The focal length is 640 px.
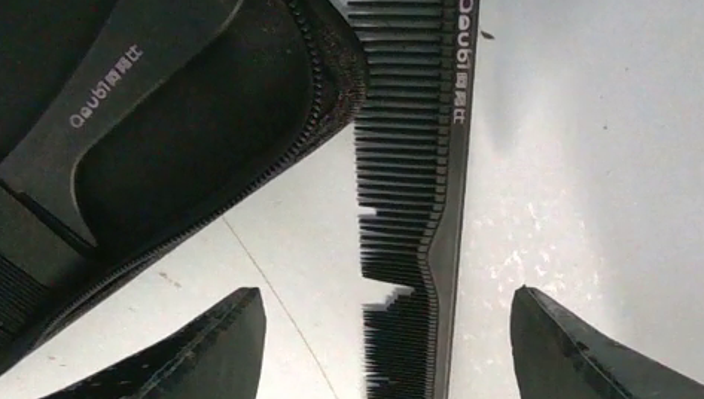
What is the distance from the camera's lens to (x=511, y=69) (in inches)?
5.76

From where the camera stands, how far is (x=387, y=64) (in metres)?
0.149

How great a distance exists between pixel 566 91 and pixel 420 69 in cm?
3.4

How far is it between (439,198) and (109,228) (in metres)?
0.091

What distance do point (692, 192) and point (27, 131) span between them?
16.9 centimetres

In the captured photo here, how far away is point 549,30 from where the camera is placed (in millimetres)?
140

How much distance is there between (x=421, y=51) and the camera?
5.74 inches

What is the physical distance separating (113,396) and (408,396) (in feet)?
0.469

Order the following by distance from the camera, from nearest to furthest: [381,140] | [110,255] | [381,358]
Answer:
[381,140]
[110,255]
[381,358]

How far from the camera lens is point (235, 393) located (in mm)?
117

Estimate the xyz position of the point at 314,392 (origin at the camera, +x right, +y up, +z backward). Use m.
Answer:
(-0.013, -0.068, -0.223)

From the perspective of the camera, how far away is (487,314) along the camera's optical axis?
190 mm

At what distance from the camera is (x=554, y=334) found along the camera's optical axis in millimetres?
108

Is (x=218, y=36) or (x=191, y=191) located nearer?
(x=218, y=36)

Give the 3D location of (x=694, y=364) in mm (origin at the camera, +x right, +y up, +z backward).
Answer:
(105, -50, -188)

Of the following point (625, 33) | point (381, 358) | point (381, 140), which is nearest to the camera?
point (625, 33)

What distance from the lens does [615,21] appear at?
0.136 m

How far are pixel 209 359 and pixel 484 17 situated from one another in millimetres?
92

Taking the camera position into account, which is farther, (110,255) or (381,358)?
(381,358)

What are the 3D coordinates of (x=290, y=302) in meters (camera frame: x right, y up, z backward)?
(-0.019, -0.032, -0.200)

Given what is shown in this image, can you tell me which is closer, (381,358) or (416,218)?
(416,218)

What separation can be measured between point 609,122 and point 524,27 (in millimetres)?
32

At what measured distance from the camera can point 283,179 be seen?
0.174 m
